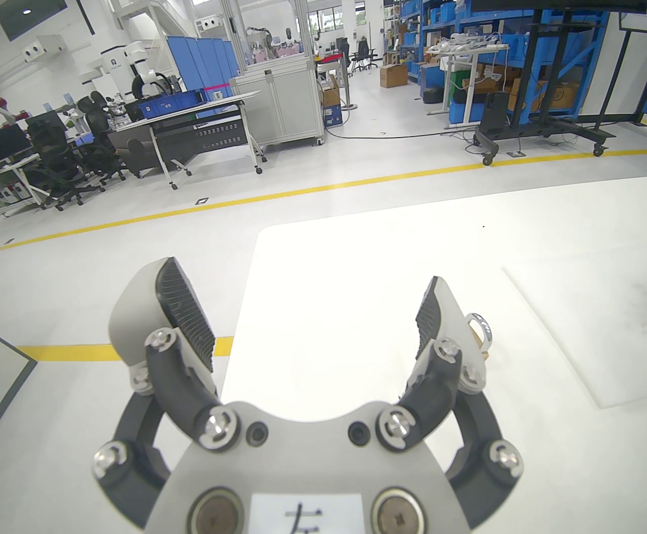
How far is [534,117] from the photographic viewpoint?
2.03 meters

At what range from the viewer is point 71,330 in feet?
4.52

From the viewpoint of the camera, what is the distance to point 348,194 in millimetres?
1962

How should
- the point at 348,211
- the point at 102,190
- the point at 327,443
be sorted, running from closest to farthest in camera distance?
the point at 327,443
the point at 348,211
the point at 102,190

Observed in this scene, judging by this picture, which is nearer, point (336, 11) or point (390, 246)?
point (390, 246)

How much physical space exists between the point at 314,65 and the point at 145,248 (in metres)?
2.40

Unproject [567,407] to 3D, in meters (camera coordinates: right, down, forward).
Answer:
(0.250, 0.138, 0.216)

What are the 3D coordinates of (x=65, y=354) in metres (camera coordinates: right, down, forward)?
(-1.366, 0.476, 1.229)

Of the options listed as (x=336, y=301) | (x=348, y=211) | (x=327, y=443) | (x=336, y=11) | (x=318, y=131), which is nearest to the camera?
(x=327, y=443)

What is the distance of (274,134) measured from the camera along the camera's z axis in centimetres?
288.0

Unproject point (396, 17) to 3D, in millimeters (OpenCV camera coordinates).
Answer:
(1594, -4883, 4387)

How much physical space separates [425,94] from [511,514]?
14.383ft

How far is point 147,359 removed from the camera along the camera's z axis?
76 mm

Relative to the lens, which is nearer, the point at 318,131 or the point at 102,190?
the point at 318,131

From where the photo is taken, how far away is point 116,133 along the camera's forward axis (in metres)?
2.72

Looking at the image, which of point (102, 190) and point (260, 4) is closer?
point (260, 4)

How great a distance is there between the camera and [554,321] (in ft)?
0.91

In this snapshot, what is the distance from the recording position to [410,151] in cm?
233.5

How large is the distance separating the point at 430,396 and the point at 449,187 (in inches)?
81.93

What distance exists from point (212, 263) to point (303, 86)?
2.19 metres

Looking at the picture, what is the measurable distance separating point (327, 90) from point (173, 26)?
4265 millimetres

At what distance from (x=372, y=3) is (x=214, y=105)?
512.5 cm

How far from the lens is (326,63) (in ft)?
11.12
